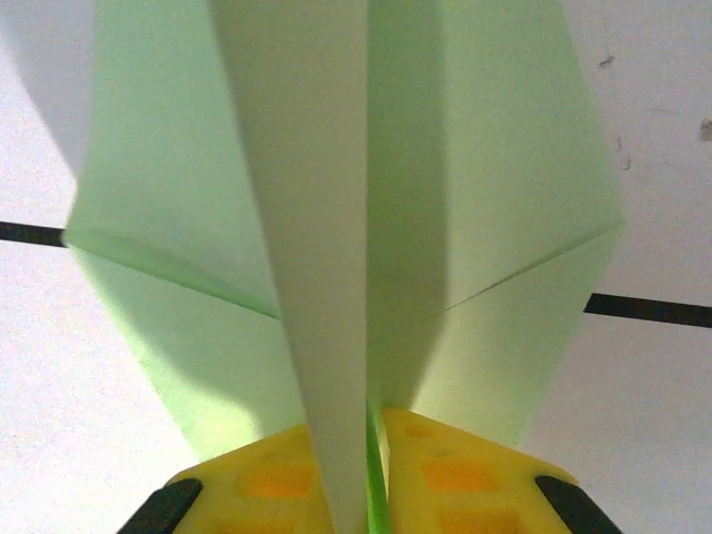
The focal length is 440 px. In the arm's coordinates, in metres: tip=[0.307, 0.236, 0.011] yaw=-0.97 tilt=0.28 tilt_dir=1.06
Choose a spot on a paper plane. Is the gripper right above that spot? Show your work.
Paper plane: pixel (490, 200)
Going straight down, the gripper lands at: (365, 431)
Offset right in the image ≈ 0.023 m
Offset up in the image ≈ 0.050 m
Image right, in the arm's axes = (cos(yaw), sin(yaw)) = (cos(-0.97), sin(-0.97)) = (0.565, -0.825)
Image up, in the arm's axes = (-sin(yaw), cos(yaw)) = (0.825, 0.565)
Move = offset right × image right + offset up × image up = 0.023 × (0.565, -0.825) + 0.050 × (0.825, 0.565) = (0.054, 0.009) m
Target = tip + move = (0.307, 0.236) + (0.054, 0.009) = (0.361, 0.245) m
Length of the move = √(0.054² + 0.009²) = 0.055 m
Lined up (within 0.02 m)? 0.055 ≥ 0.02, so no
